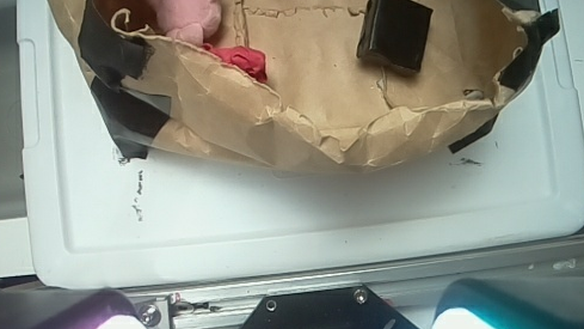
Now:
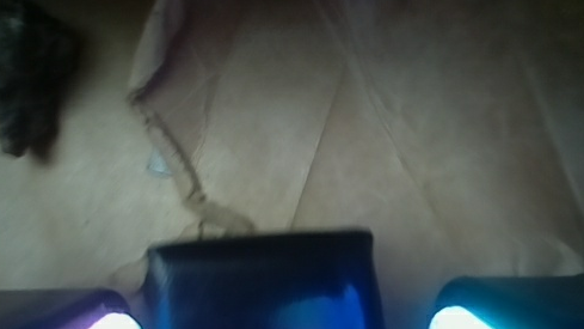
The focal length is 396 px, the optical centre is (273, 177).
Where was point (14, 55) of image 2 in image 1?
out of view
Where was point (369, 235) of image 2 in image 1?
[430, 10]
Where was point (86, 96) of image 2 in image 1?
out of view
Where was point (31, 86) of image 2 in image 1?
out of view
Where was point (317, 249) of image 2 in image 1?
[415, 6]
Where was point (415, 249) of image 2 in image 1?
[443, 35]
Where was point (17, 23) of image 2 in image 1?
out of view
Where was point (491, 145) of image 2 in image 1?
[482, 11]
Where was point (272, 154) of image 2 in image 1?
out of view
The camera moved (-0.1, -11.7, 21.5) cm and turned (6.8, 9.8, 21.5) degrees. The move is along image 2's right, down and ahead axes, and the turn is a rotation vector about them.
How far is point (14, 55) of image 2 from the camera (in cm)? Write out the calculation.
Same point in image 1: out of view, so can't triangulate
Depth ≈ 7.7 cm
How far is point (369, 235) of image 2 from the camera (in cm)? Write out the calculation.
Same point in image 1: (430, 10)
Lens distortion: small
Corrected for the turn = (430, 10) rotated by (-6.8, -9.8, -21.5) degrees = (295, 38)
Disparity in y = 38 − 235 = -197 px
Pixels from centre = 38 − 177 = -139 px
Depth = (focal length × move down − pixels from centre × move ahead) ÷ disparity = (396 × (-11.7) − (-139) × 21.5) ÷ (-197) = (-4633.2 − (-2988.5)) ÷ (-197) = -1644.7 ÷ (-197) = 8.3 cm
